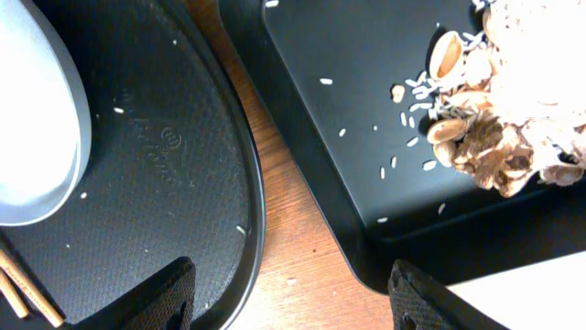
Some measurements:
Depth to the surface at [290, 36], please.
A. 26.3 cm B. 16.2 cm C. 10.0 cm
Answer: B. 16.2 cm
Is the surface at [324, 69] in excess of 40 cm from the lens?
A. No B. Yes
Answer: A. No
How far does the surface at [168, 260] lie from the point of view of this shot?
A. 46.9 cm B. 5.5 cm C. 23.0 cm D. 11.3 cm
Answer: C. 23.0 cm
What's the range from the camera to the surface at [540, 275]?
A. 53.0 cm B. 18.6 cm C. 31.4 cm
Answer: B. 18.6 cm
